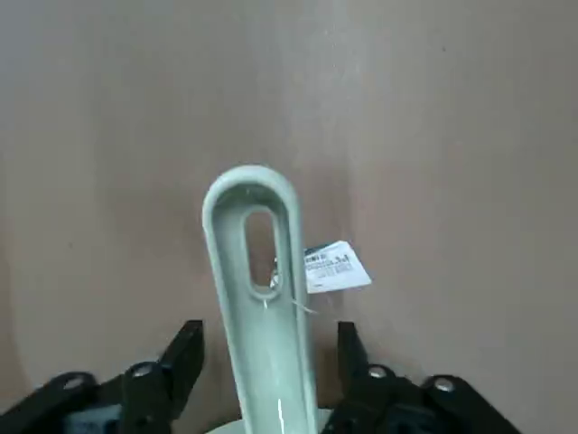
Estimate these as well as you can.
Pixel <370, 278> has a depth from the camera of 201 millimeters.
Pixel <398, 202> lies at roughly 198 millimeters from the camera.
Between pixel <180, 357> and pixel <68, 223>, the one more in the foreground is pixel <180, 357>.
The distance from the camera to pixel <134, 64> is 196 millimeters.
Judging by eye, pixel <259, 133> is 197 millimeters from the camera.
